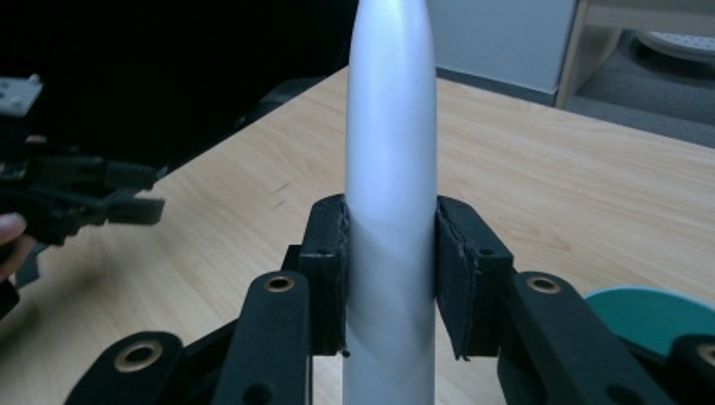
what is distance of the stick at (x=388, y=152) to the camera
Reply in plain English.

Roughly 9.0 cm from the viewpoint.

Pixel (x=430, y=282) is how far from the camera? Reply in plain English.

It's 9.4 cm away.

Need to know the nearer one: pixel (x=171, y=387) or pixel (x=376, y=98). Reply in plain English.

Looks like pixel (x=171, y=387).

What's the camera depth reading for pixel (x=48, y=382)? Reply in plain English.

Roughly 28.2 cm.

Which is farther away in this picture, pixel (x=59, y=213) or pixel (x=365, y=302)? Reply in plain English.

I'd go with pixel (x=59, y=213).

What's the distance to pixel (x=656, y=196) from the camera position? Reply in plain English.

Roughly 31.6 cm.

